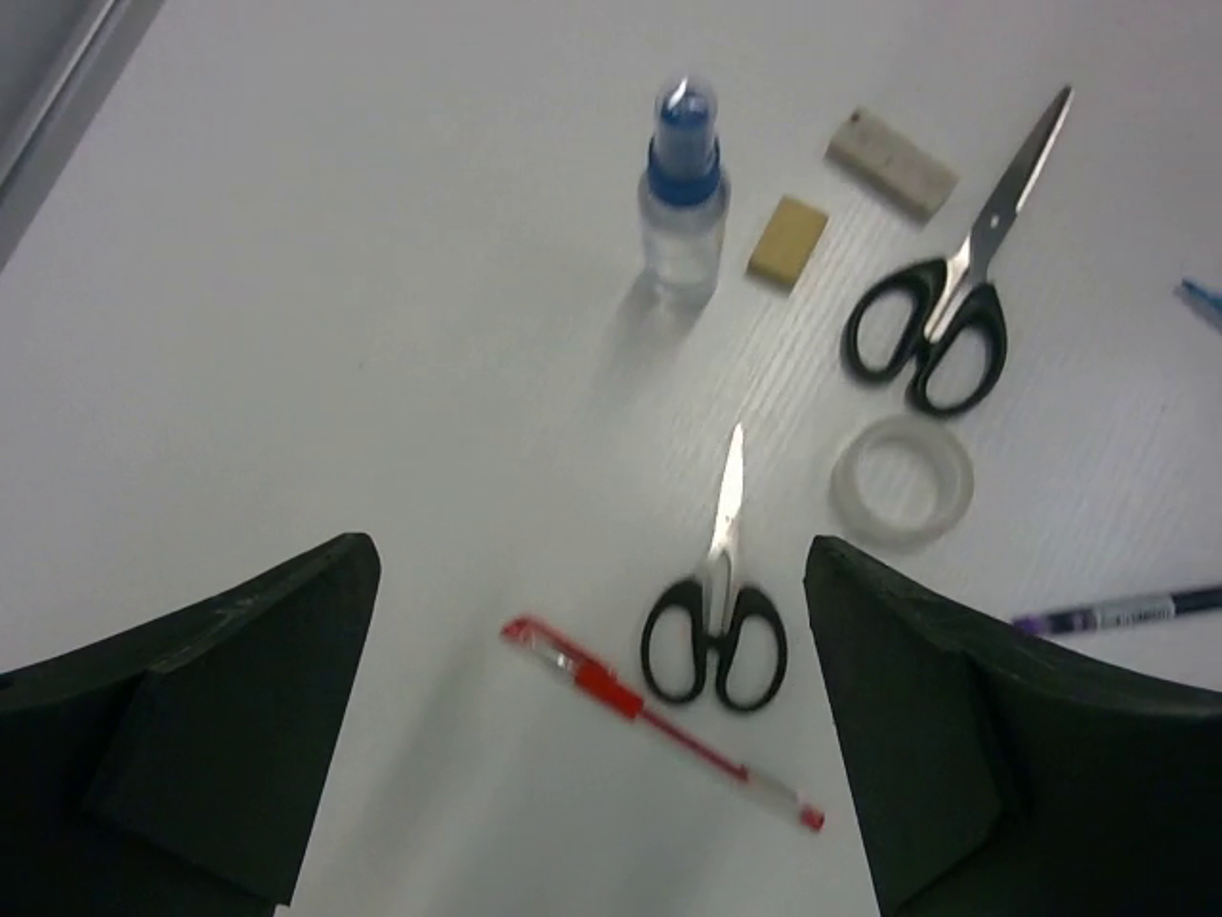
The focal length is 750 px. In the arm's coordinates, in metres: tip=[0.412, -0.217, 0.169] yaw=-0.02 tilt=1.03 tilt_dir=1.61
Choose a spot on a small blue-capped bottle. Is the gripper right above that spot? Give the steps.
Small blue-capped bottle: pixel (684, 186)
Going straight down, the gripper lands at: (643, 561)
Offset right in the image ≈ 0.021 m
Offset up in the image ≈ 0.112 m
Image right, in the arm's axes = (cos(yaw), sin(yaw)) = (cos(-0.02), sin(-0.02)) = (1.000, -0.020)
Image up, in the arm's axes = (-sin(yaw), cos(yaw)) = (0.020, 1.000)
Move = offset right × image right + offset up × image up = 0.021 × (1.000, -0.020) + 0.112 × (0.020, 1.000) = (0.023, 0.112) m
Goal = tip + move = (0.412, -0.217) + (0.023, 0.112) = (0.435, -0.105) m
Length of the move = √(0.023² + 0.112²) = 0.114 m
Lined up (within 0.02 m)? 0.114 ≥ 0.02, so no
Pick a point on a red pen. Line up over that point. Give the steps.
Red pen: pixel (592, 677)
Going straight down, the gripper lands at: (643, 561)
Offset right in the image ≈ -0.021 m
Offset up in the image ≈ -0.046 m
Image right, in the arm's axes = (cos(yaw), sin(yaw)) = (cos(-0.02), sin(-0.02)) = (1.000, -0.020)
Image up, in the arm's axes = (-sin(yaw), cos(yaw)) = (0.020, 1.000)
Move = offset right × image right + offset up × image up = -0.021 × (1.000, -0.020) + (-0.046) × (0.020, 1.000) = (-0.022, -0.046) m
Goal = tip + move = (0.412, -0.217) + (-0.022, -0.046) = (0.390, -0.263) m
Length of the move = √((-0.022)² + (-0.046)²) = 0.051 m
Already lined up (within 0.02 m)? 0.051 ≥ 0.02, so no
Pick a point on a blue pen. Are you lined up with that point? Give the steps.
Blue pen: pixel (1142, 610)
Going straight down, the gripper lands at: (643, 561)
Offset right in the image ≈ 0.194 m
Offset up in the image ≈ -0.020 m
Image right, in the arm's axes = (cos(yaw), sin(yaw)) = (cos(-0.02), sin(-0.02)) = (1.000, -0.020)
Image up, in the arm's axes = (-sin(yaw), cos(yaw)) = (0.020, 1.000)
Move = offset right × image right + offset up × image up = 0.194 × (1.000, -0.020) + (-0.020) × (0.020, 1.000) = (0.194, -0.024) m
Goal = tip + move = (0.412, -0.217) + (0.194, -0.024) = (0.606, -0.241) m
Length of the move = √(0.194² + (-0.024)²) = 0.195 m
Lined up (within 0.02 m)? 0.195 ≥ 0.02, so no
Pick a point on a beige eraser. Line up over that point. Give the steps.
Beige eraser: pixel (795, 228)
Going straight down, the gripper lands at: (643, 561)
Offset right in the image ≈ 0.066 m
Offset up in the image ≈ 0.137 m
Image right, in the arm's axes = (cos(yaw), sin(yaw)) = (cos(-0.02), sin(-0.02)) = (1.000, -0.020)
Image up, in the arm's axes = (-sin(yaw), cos(yaw)) = (0.020, 1.000)
Move = offset right × image right + offset up × image up = 0.066 × (1.000, -0.020) + 0.137 × (0.020, 1.000) = (0.069, 0.136) m
Goal = tip + move = (0.412, -0.217) + (0.069, 0.136) = (0.481, -0.081) m
Length of the move = √(0.069² + 0.136²) = 0.153 m
Already lined up (within 0.02 m)? 0.153 ≥ 0.02, so no
